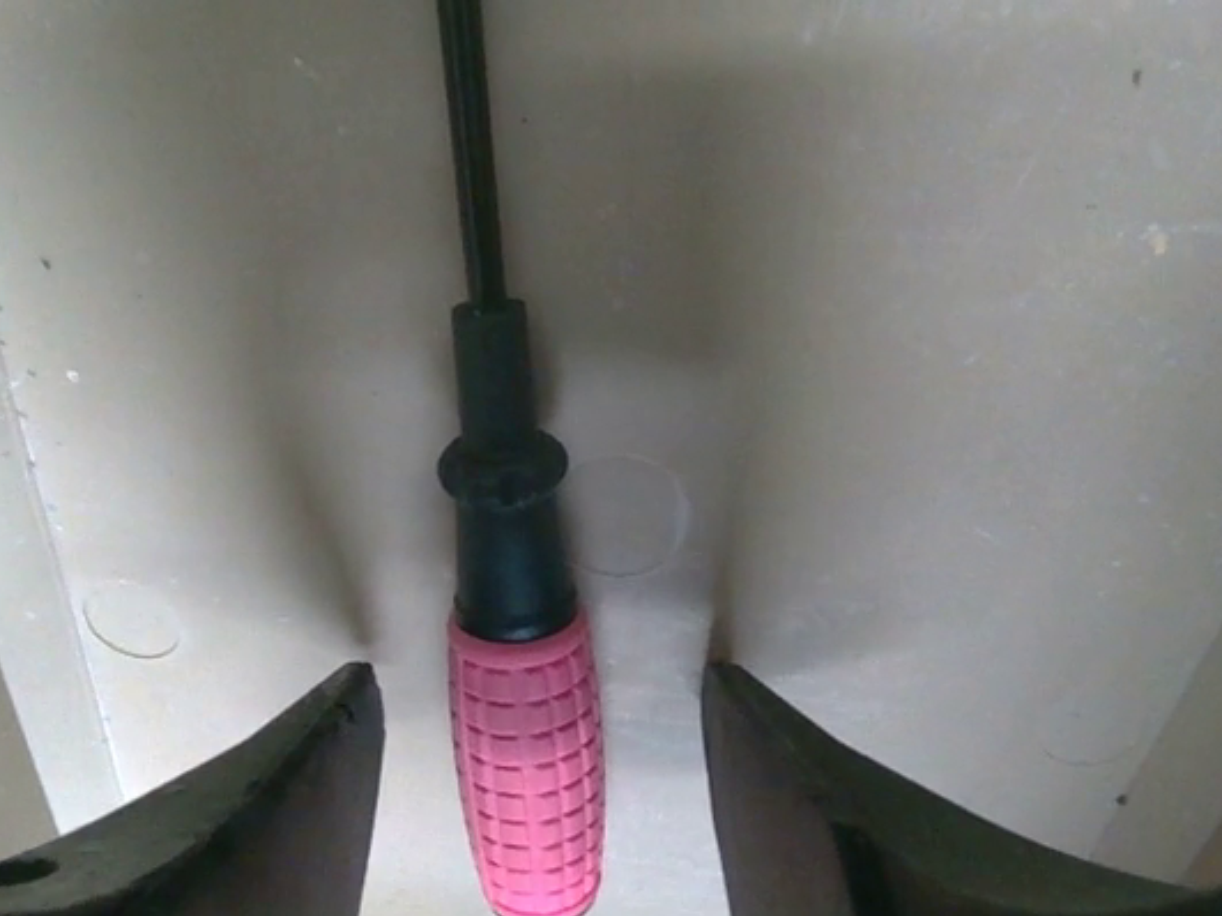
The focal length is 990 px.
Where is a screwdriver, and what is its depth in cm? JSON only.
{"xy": [523, 772], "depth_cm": 13.8}
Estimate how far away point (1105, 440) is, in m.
0.12
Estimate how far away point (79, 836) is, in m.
0.08
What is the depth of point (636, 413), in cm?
12.6
